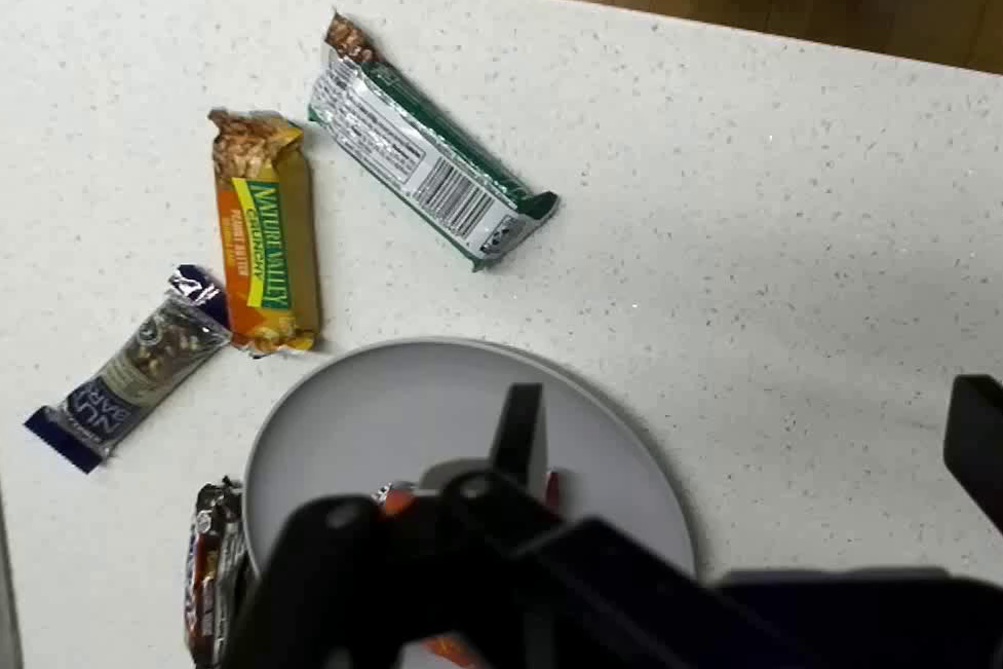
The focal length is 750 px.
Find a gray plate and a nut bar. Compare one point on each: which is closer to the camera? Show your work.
Gray plate: pixel (391, 411), depth ~ 41.3 cm
Nut bar: pixel (382, 120), depth ~ 34.2 cm
Comparison: 34.2 < 41.3
Closer to the camera: nut bar
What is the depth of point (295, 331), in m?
0.390
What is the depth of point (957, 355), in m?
0.349
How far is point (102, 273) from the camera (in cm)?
42.5
